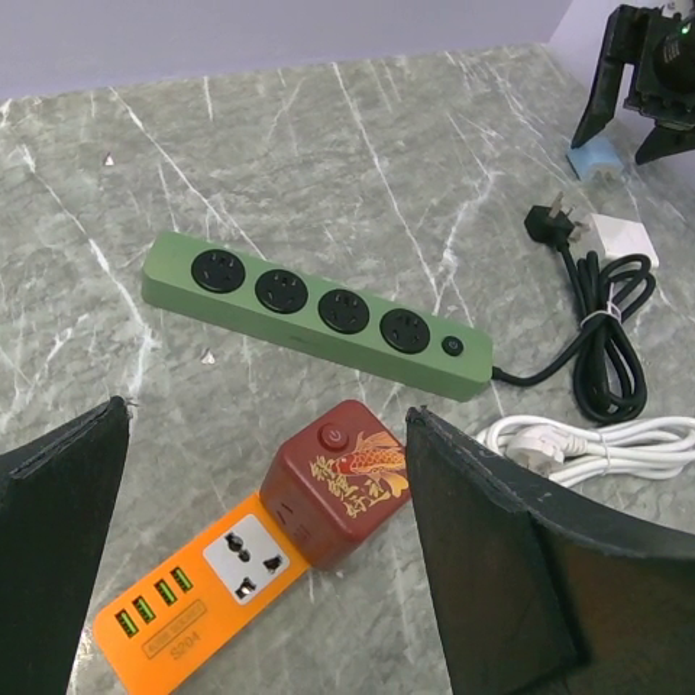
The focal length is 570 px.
**Which direction, right or left, gets the red case at (336, 484) over to the orange power strip at (175, 618)?
(A) right
(B) left**
(B) left

**Which way should someone move the green power strip at (194, 278) so it appears centred left-to-right in the photo, with the camera unchanged?
(A) right
(B) left**
(A) right

**To get to the green power strip at (194, 278), what vertical direction in the photo does the red case at (336, 484) need to move in?
(A) down
(B) up**
(B) up

